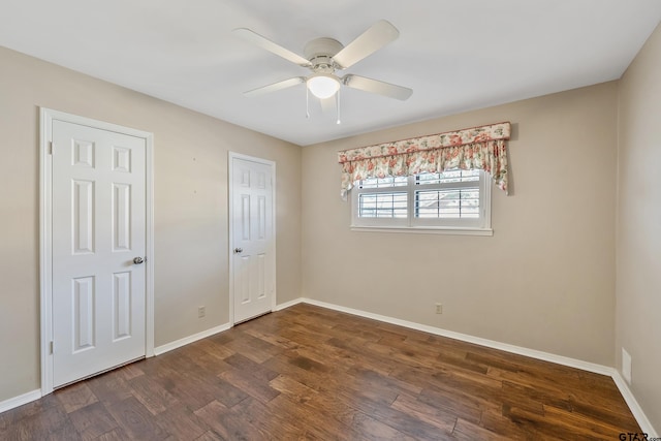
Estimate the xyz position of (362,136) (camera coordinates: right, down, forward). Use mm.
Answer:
(417, -1107, 3760)

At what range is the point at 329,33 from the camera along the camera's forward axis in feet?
5.66

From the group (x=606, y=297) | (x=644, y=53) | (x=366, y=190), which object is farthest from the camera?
(x=366, y=190)

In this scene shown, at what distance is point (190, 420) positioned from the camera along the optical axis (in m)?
1.84

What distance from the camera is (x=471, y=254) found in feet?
9.71

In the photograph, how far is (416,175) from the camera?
3307mm

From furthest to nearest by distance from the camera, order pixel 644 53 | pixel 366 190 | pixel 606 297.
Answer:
1. pixel 366 190
2. pixel 606 297
3. pixel 644 53

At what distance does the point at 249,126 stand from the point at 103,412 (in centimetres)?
295

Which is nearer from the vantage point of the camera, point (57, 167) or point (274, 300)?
point (57, 167)

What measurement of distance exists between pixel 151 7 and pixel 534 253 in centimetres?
340

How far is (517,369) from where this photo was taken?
243 centimetres

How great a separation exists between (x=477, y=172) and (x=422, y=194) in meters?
0.61

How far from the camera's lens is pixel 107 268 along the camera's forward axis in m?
2.40

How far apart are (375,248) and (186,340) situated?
2356 mm

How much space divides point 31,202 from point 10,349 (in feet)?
3.32

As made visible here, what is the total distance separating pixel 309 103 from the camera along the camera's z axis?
279 cm

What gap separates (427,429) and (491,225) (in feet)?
6.33

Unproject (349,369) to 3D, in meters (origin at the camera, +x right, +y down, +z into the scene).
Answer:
(0.17, 1.29, 2.46)

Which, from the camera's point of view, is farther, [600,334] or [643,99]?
[600,334]

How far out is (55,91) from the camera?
6.94 ft

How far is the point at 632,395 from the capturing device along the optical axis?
6.42 ft

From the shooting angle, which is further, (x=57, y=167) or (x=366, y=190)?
(x=366, y=190)

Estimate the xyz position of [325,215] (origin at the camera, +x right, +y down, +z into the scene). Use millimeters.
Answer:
(-67, -75, 4117)
